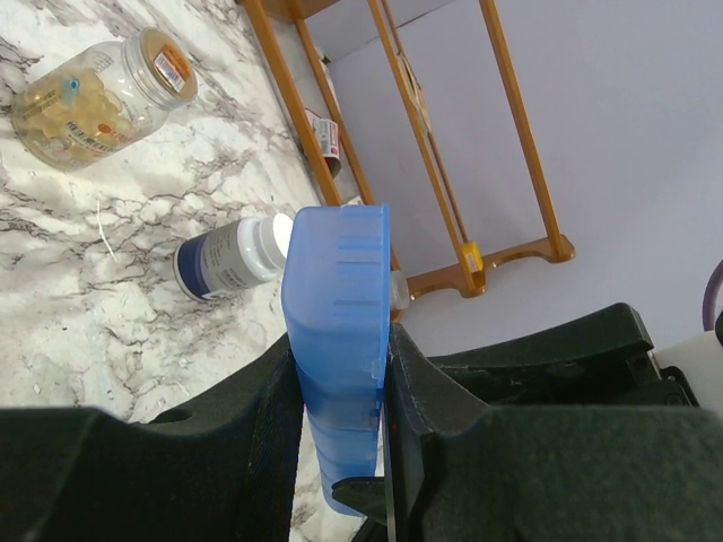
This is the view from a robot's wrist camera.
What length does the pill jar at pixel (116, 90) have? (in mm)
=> 102
